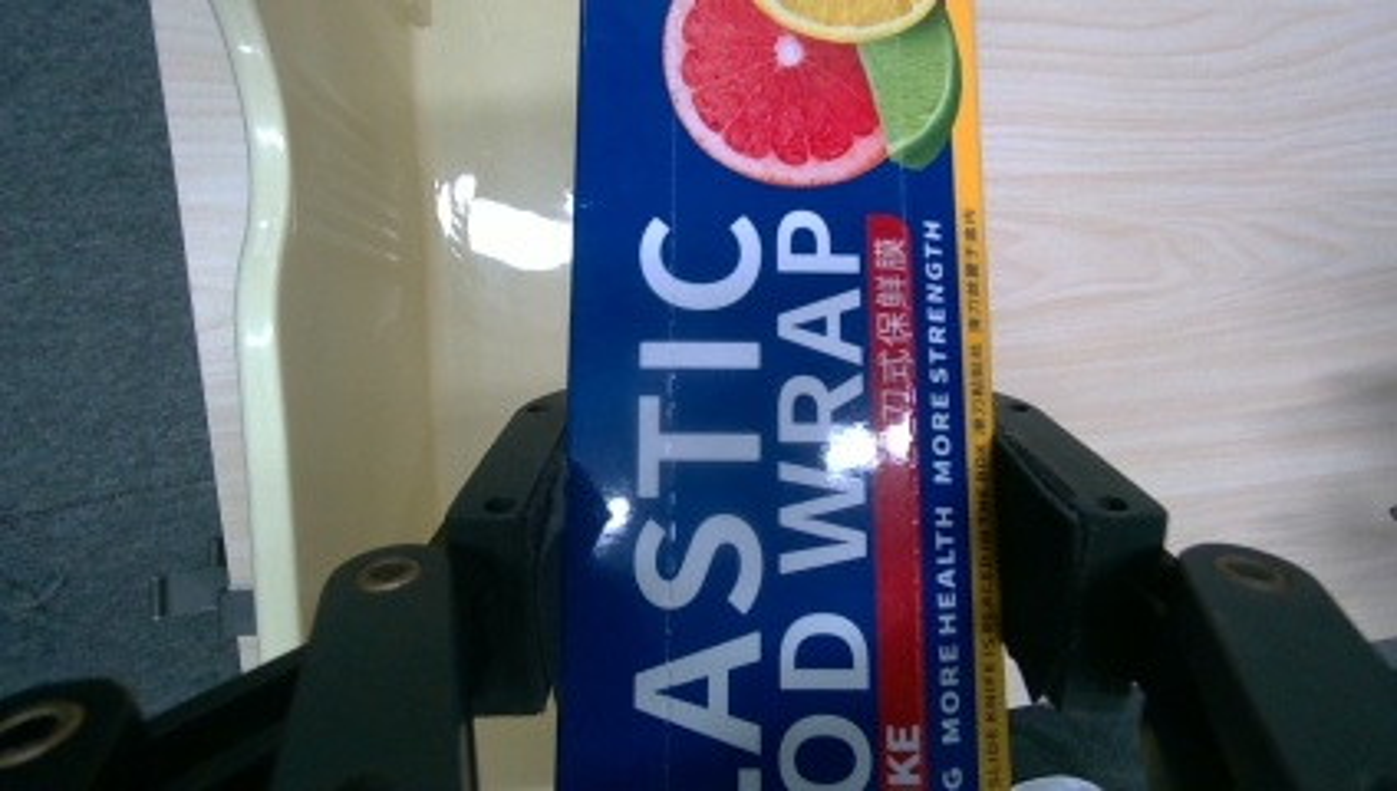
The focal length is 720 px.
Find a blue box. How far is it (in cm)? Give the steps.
Location: (772, 496)
Endpoints: (568, 395), (993, 395)
Apparent span = 993 - 568 = 425 px
Actual span ~ 5.2 cm
Distance = focal length * actual span / apparent span = 720 * 5.2 / 425 = 8.8 cm
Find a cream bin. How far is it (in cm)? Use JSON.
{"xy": [357, 298], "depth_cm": 23.3}
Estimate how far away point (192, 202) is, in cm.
30.4
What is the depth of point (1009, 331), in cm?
38.1
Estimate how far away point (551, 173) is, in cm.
32.8
